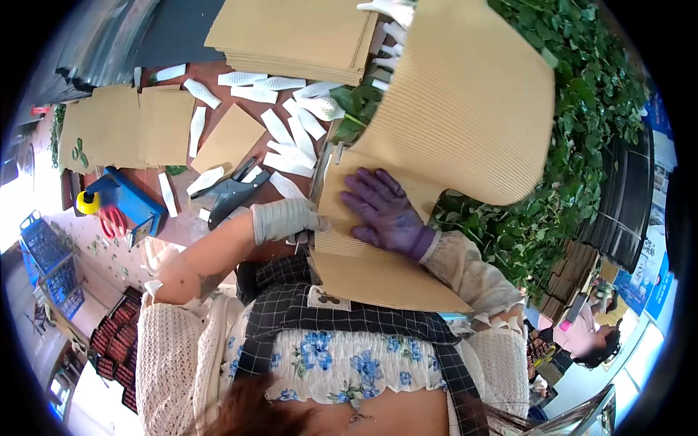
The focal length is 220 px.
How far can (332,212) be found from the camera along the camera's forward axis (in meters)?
0.352

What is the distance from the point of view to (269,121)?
331 mm

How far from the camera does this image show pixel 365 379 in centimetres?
15.5

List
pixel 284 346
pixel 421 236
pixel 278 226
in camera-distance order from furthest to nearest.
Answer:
pixel 421 236 > pixel 278 226 > pixel 284 346

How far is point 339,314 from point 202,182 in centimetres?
32.1

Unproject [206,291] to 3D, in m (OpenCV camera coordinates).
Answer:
(-0.183, 0.091, 0.252)

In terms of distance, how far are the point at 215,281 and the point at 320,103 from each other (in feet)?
0.989

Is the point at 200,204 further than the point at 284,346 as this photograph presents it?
Yes

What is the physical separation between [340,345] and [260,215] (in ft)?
0.626

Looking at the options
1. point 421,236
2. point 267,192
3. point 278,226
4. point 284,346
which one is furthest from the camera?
point 267,192

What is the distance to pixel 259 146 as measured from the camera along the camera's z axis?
0.356 m

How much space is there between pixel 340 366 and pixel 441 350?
110mm

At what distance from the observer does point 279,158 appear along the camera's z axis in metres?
0.348

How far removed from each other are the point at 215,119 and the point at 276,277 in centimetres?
29.6

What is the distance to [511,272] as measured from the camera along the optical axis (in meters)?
0.395

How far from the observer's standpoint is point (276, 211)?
0.293m

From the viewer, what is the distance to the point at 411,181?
368mm

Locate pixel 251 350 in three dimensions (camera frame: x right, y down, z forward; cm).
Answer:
(-7.8, 11.1, 16.0)

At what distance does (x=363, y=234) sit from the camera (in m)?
0.347

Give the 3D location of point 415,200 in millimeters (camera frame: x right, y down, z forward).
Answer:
(134, -42, 389)

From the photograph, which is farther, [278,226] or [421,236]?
[421,236]

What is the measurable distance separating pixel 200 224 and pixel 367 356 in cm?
37.7
